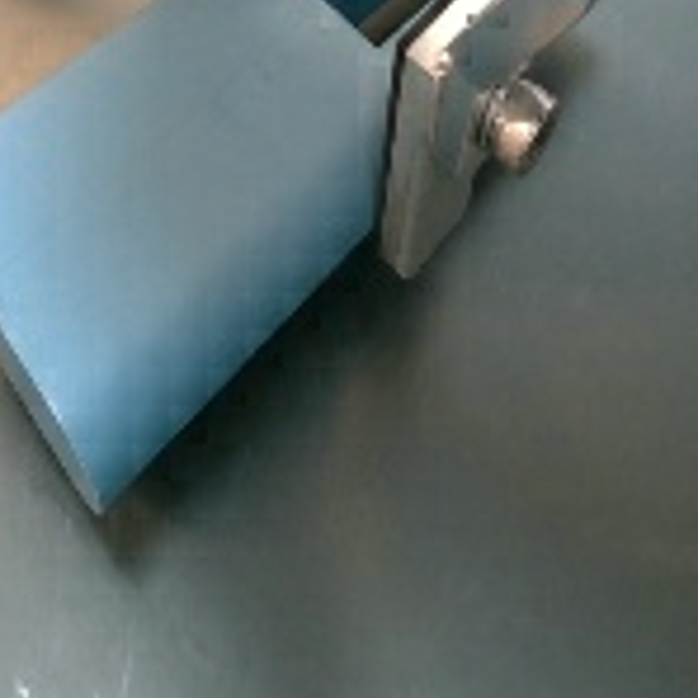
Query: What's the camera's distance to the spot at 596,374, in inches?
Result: 5.9 in.
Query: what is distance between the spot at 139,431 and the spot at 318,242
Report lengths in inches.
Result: 1.6 in.
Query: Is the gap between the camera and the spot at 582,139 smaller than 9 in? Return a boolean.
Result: True
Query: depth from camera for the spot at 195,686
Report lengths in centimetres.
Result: 11.7 cm.
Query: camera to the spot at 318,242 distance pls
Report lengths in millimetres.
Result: 128 mm.
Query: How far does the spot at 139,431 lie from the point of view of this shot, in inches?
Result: 4.4 in.
